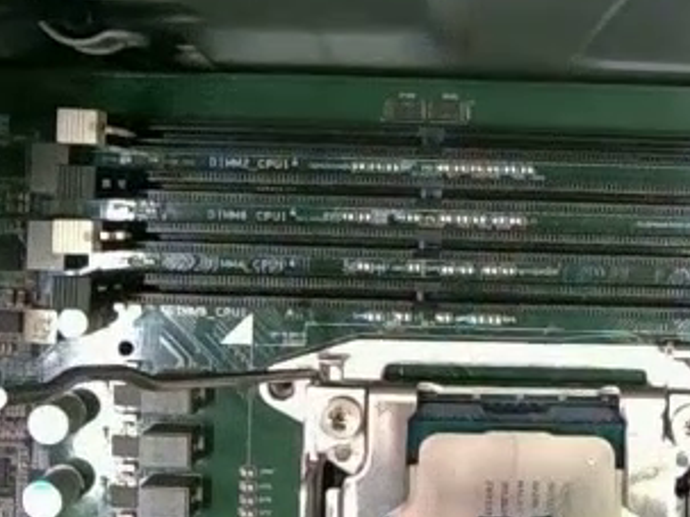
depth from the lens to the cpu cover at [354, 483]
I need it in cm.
Depth: 18.0 centimetres.
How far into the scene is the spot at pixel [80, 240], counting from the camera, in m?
The camera is 0.171 metres from the spot at pixel [80, 240].
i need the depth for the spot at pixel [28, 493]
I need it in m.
About 0.186 metres from the camera.
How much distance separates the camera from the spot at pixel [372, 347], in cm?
Looks like 18.4 centimetres.
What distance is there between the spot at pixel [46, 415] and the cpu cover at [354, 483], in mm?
Around 61 millimetres.
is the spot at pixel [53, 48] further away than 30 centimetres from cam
no
